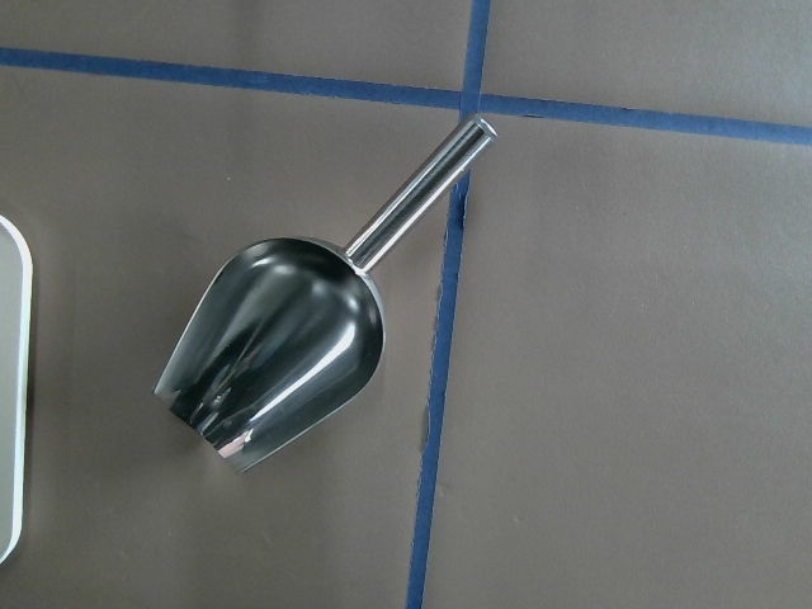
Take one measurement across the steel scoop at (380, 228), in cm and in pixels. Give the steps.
Physical span ≈ 23.3 cm
Edges: (198, 432), (480, 117)
Span in the image = √((480 − 198)² + (432 − 117)²) = 423 px
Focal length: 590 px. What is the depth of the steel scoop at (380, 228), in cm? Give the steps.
Distance from the camera = focal length × physical span ÷ span in the image = 590 × 23.3 ÷ 423 = 32.5 cm
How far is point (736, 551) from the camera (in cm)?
35.4
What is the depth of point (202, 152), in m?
0.33
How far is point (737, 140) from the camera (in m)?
0.33
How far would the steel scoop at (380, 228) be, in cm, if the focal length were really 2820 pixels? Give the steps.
Distance from the camera = focal length × physical span ÷ span in the image = 2820 × 23.3 ÷ 423 = 155.3 cm
